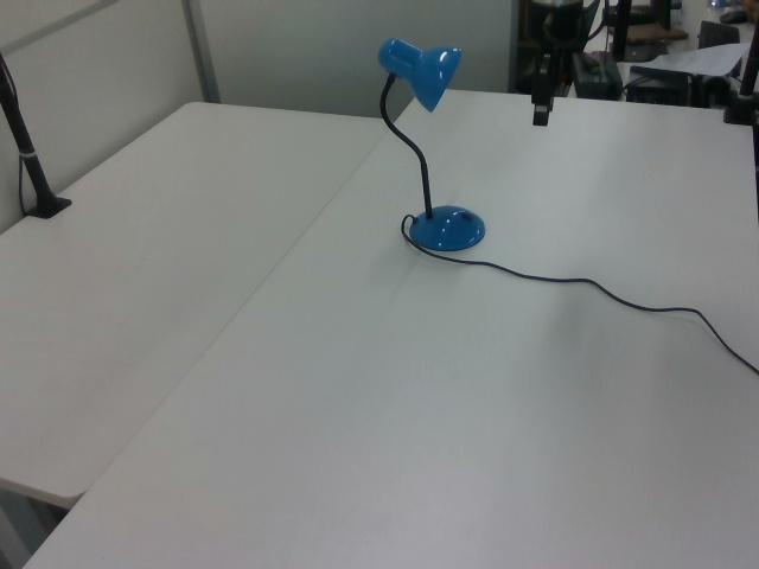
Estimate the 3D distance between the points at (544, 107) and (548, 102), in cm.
2.6
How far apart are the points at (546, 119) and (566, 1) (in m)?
0.175
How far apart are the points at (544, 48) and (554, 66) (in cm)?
3.9
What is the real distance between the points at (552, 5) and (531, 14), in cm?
3.0
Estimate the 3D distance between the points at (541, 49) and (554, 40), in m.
0.020
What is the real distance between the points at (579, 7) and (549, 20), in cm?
4.4
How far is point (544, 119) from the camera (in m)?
1.056
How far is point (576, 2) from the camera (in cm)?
97.9
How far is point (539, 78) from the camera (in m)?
0.988
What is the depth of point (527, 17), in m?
0.987
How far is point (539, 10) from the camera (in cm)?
96.5
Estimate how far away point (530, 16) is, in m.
0.979
